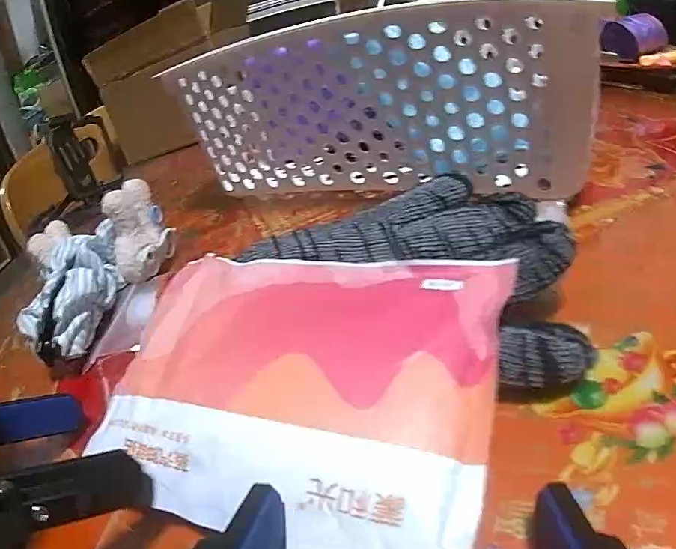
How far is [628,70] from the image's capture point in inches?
17.42

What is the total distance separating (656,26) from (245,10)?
0.563 metres

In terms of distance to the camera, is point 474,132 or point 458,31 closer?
point 458,31

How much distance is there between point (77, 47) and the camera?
2.839 feet

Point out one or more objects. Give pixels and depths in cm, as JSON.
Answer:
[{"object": "white basket", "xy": [399, 104], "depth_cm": 23.4}, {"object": "grey striped knit garment", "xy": [414, 239], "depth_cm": 19.9}]

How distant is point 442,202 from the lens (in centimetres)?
21.7

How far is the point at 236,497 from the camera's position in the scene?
120 mm

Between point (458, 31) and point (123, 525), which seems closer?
point (123, 525)

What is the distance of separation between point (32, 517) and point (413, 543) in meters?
0.105

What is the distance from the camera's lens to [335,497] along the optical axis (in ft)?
0.362

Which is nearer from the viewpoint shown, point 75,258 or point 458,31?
point 458,31

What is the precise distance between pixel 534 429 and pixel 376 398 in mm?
55

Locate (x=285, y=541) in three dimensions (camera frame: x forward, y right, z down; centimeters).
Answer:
(11.0, -1.7, 7.2)

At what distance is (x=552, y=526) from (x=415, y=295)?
3.47 inches

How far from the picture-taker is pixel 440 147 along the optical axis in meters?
0.244

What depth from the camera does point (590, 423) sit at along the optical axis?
0.128m

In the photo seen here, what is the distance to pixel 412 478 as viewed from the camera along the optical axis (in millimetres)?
108

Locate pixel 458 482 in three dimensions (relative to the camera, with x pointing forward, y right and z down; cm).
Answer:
(10.6, 3.0, 5.3)
